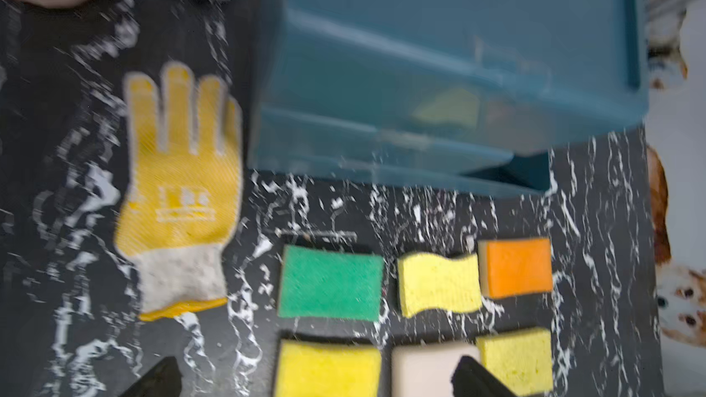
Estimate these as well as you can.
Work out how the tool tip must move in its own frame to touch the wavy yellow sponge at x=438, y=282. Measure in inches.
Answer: right 6 in, down 5 in, forward 8 in
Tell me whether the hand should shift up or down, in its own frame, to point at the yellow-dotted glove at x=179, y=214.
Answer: down
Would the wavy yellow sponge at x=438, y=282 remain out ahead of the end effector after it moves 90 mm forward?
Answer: yes
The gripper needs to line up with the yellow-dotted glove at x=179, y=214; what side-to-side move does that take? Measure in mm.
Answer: left 134 mm
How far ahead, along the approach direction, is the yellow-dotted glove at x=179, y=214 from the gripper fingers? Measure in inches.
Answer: roughly 7 in
